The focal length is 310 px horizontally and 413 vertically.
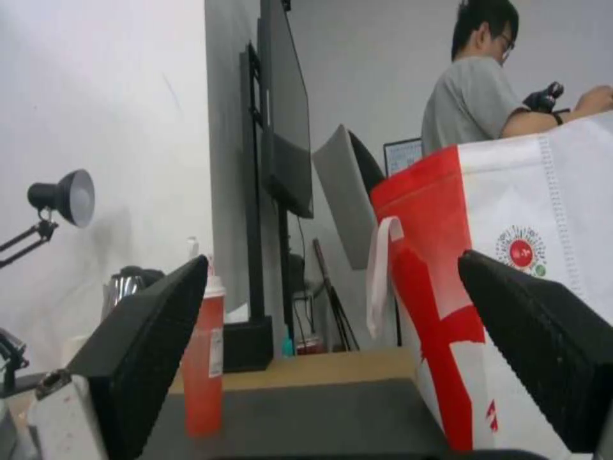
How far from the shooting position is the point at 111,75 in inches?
41.62

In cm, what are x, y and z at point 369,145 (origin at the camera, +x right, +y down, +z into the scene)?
(61.1, -64.6, 309.2)

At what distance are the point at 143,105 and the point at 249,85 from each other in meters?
0.357

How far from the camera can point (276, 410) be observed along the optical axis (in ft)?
1.938

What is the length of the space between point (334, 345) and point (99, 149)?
9.328 ft

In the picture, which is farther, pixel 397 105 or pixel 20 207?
pixel 397 105

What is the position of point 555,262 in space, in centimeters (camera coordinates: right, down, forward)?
(24.8, 2.3, 30.7)

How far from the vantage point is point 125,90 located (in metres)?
1.048

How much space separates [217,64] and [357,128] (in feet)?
7.218

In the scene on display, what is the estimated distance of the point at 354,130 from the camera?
3.128 meters

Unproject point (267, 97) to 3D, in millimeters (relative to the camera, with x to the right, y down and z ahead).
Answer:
(-129, -318, 977)

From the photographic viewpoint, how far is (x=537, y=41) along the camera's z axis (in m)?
2.832

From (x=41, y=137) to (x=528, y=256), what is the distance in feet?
4.663

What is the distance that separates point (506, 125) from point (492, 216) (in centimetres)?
81.2

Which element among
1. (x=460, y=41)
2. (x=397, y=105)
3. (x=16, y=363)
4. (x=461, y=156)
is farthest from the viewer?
(x=397, y=105)

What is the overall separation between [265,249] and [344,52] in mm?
2362

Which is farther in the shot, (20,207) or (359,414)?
(20,207)

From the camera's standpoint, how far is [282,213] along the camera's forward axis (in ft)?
5.396

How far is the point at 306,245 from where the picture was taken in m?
3.348

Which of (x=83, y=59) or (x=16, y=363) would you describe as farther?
(x=83, y=59)

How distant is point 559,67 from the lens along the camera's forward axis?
2.789 meters

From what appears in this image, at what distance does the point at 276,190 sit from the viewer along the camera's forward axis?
42.32 inches

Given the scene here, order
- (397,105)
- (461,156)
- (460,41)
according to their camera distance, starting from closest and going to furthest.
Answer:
(461,156) < (460,41) < (397,105)
